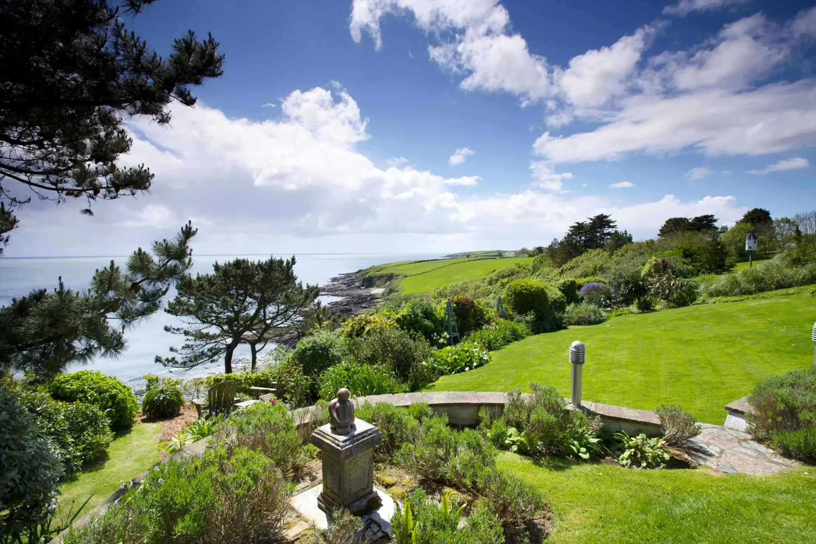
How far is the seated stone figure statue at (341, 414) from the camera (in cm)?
274.2
